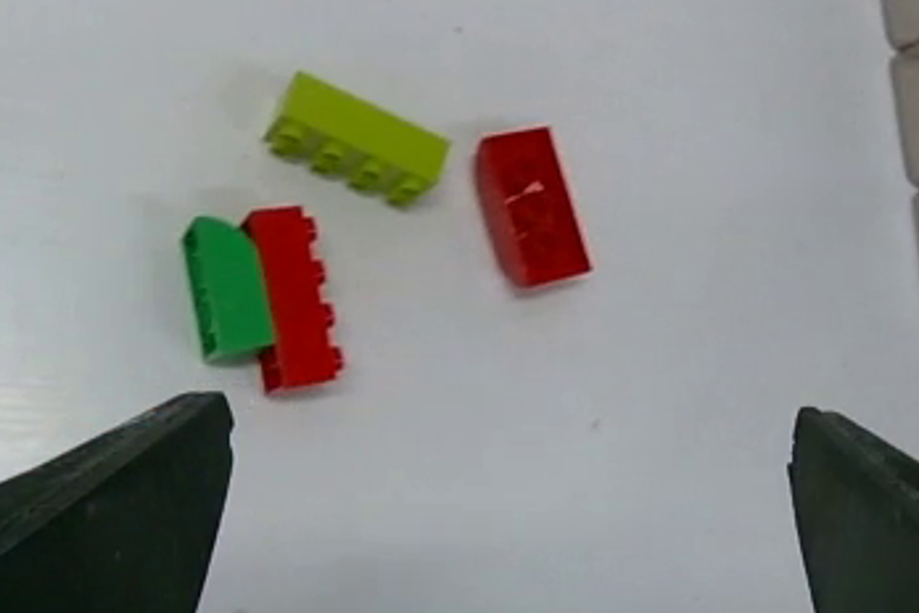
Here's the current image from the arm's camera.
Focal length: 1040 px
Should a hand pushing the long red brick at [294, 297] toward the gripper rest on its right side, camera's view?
no
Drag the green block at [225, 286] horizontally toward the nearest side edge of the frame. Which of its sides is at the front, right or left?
left
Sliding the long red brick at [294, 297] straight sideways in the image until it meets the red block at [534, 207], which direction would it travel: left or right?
right
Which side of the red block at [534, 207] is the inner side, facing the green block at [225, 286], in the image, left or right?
left
